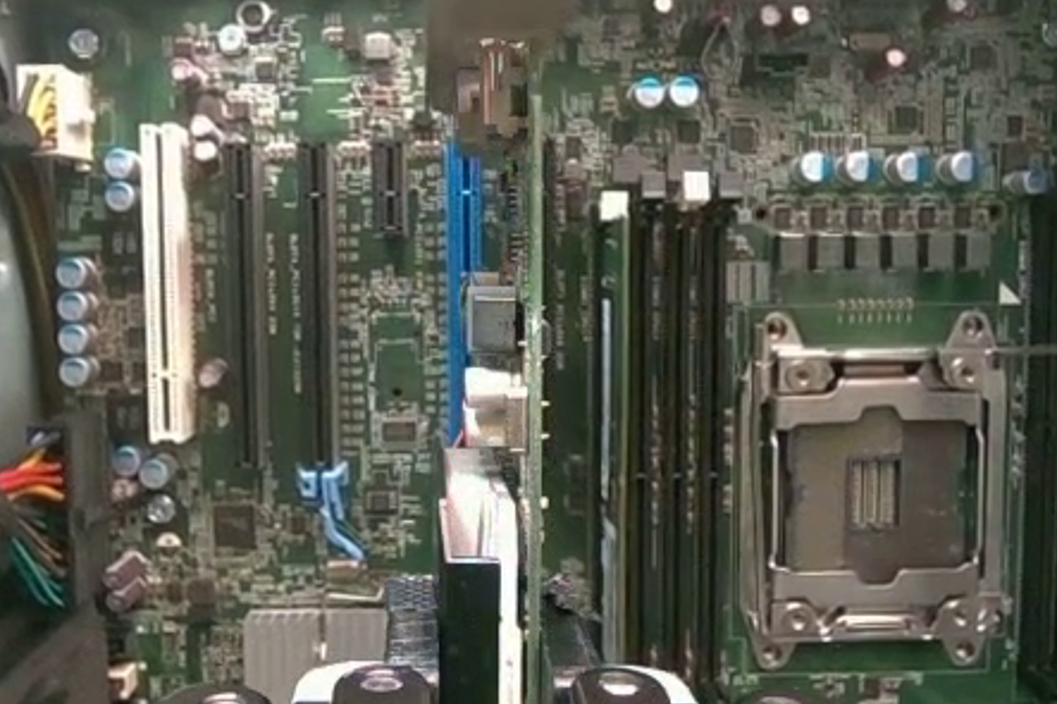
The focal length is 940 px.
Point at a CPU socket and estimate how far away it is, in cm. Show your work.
Pixel: (874, 478)
Edges: (873, 349), (873, 640)
Size in pixels = 640 - 349 = 291 px
Actual size ~ 8.3 cm
Distance from the camera = focal length * actual size / size in pixels = 940 * 8.3 / 291 = 26.8 cm
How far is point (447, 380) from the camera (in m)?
0.27
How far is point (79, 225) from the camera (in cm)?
26.4
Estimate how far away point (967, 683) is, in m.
0.27
